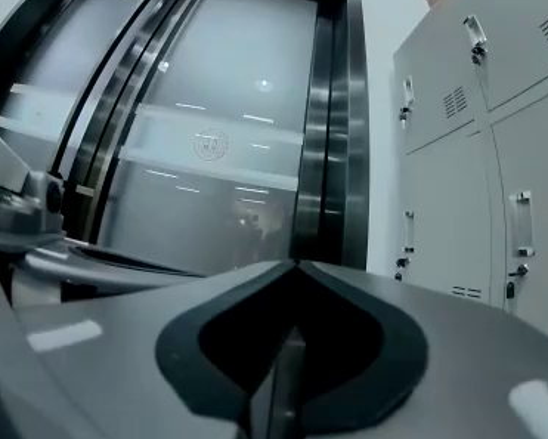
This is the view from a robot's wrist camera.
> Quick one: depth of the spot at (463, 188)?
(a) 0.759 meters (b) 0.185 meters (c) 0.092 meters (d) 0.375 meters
d
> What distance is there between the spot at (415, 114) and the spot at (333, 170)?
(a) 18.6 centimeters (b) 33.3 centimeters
b
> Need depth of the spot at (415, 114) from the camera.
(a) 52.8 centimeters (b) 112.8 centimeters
a
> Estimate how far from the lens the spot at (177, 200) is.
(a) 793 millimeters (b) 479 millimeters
a
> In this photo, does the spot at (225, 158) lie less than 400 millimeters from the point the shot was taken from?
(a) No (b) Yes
a
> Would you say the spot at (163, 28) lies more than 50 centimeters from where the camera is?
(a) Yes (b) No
a
